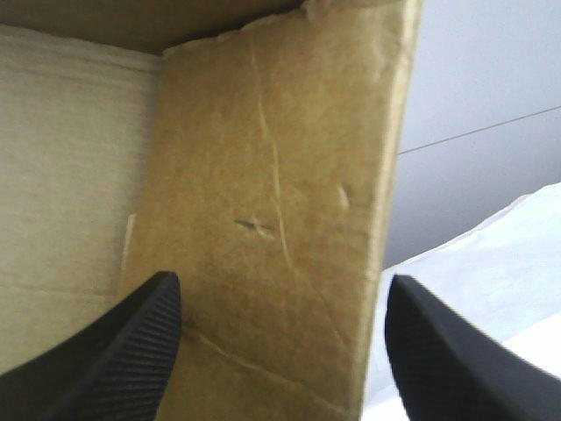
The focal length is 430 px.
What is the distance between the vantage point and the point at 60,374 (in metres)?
0.071

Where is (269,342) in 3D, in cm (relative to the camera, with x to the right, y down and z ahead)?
(-0.3, 3.8, 10.8)

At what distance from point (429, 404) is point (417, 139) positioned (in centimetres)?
21.1

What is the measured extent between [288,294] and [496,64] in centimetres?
25.9

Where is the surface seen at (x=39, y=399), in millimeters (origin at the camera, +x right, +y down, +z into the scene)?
(-34, 30, 62)

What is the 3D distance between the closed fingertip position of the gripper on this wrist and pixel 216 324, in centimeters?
2.0

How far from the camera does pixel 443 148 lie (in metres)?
0.285

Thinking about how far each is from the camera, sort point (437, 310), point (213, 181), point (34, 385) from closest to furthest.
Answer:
point (34, 385)
point (437, 310)
point (213, 181)

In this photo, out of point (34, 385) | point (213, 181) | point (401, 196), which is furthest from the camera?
point (401, 196)

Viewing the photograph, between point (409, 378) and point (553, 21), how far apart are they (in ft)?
0.984

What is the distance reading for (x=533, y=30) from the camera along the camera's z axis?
0.297 m

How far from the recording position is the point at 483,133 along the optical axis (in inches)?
11.46

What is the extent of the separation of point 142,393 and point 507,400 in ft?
0.231

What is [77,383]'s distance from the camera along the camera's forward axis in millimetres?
68

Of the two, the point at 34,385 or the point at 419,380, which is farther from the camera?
the point at 419,380

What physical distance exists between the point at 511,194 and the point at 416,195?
0.072 metres

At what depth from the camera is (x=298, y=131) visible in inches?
4.22

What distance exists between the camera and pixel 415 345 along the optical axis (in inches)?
3.93

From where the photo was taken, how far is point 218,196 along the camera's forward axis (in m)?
0.128

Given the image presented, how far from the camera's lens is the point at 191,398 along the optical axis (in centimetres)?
12.7

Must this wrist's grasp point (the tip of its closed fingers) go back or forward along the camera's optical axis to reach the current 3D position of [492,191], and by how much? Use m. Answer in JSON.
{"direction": "forward", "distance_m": 0.172}

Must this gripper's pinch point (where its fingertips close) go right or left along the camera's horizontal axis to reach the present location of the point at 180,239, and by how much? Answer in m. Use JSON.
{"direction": "left", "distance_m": 0.033}

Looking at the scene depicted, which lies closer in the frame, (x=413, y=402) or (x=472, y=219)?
(x=413, y=402)

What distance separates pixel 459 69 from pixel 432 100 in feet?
0.092

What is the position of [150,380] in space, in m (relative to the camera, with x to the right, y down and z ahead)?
(-0.029, 0.043, 0.098)

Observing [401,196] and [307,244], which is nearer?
[307,244]

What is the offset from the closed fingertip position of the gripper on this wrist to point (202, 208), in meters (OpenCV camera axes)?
(-0.025, -0.027, 0.011)
